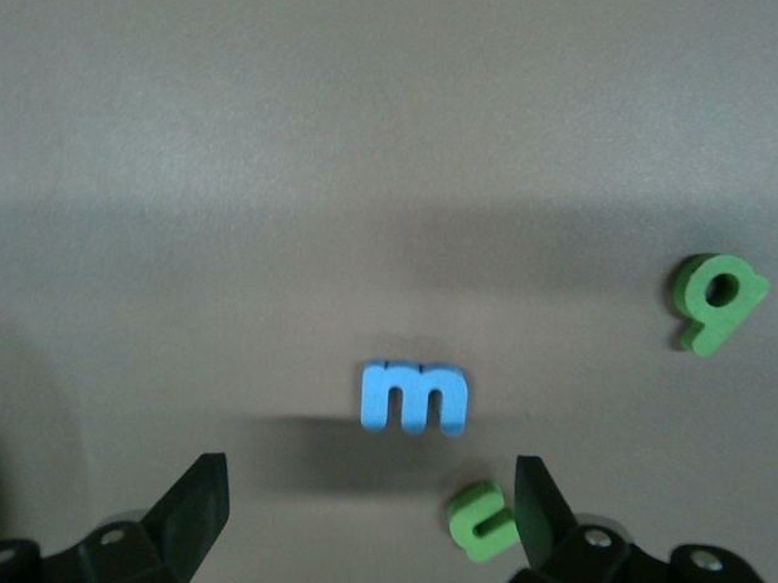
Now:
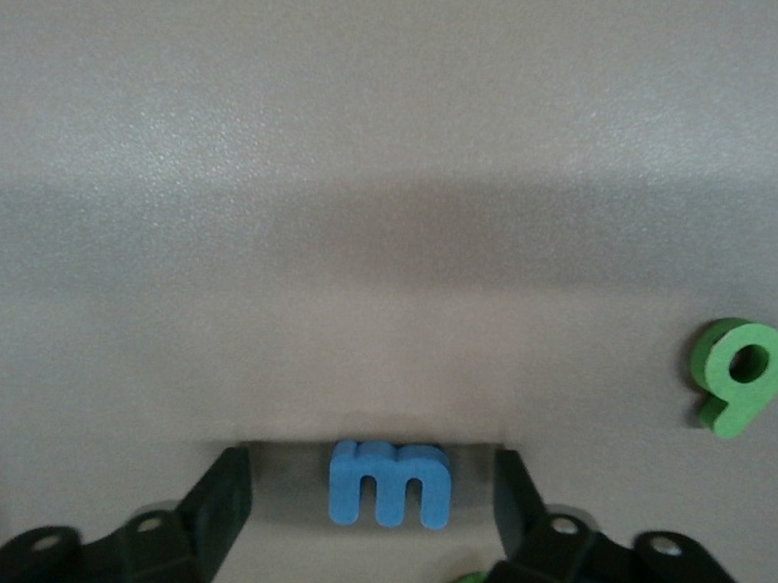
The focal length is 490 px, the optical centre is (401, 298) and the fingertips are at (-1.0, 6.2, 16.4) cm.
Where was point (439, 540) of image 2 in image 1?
[456, 453]
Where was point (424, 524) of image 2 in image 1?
[444, 432]
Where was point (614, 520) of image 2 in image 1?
[607, 435]
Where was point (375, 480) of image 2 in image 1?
[402, 391]
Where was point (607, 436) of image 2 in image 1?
[599, 360]
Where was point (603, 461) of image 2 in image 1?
[596, 382]
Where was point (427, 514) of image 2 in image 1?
[446, 422]
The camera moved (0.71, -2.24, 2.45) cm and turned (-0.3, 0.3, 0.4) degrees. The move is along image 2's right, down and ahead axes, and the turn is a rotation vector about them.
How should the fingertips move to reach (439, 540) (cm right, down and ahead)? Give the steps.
Match in image 1: (456, 453)
Lens distortion: small
Without the rotation = (456, 453) rotated by (0.3, -0.3, -0.4) degrees = (454, 450)
Parallax in y = 450 - 540 = -90 px
Pixels from centre = 450 - 298 = 152 px
Depth = (focal length · move down - pixels from centre · move ahead) / parallax = (490 · (-2.24) - 152 · 2.45) / (-90) = (-1097.6 - 372.4) / (-90) = -1470 / (-90) = 16.3 cm
Right of the camera = (x - centre x) · depth / focal length = (439 - 401) · 16.3 / 490 = 1.3 cm
Down from the camera = (y - centre y) · depth / focal length = (540 - 298) · 16.3 / 490 = 8.1 cm
Offset = (right, down, depth) - fingertips = (1.3, 8.1, 16.3) - (-1.0, 6.2, 16.4) = (2.3, 1.9, -0.1) cm
Would closing now pinch that exact spot? no
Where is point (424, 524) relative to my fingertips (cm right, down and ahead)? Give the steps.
Match in image 1: (444, 432)
Lens distortion: small
Without the rotation = (444, 432) rotated by (0.3, -0.3, -0.4) degrees = (442, 429)
Parallax in y = 429 - 524 = -95 px
Pixels from centre = 429 - 298 = 131 px
Depth = (focal length · move down - pixels from centre · move ahead) / parallax = (490 · (-2.24) - 131 · 2.45) / (-95) = (-1097.6 - 320.95) / (-95) = -1418.55 / (-95) = 14.9 cm
Right of the camera = (x - centre x) · depth / focal length = (424 - 401) · 14.9 / 490 = 0.7 cm
Down from the camera = (y - centre y) · depth / focal length = (524 - 298) · 14.9 / 490 = 6.9 cm
Offset = (right, down, depth) - fingertips = (0.7, 6.9, 14.9) - (-1.0, 6.2, 16.4) = (1.7, 0.7, -1.5) cm
Would closing now pinch that exact spot? yes
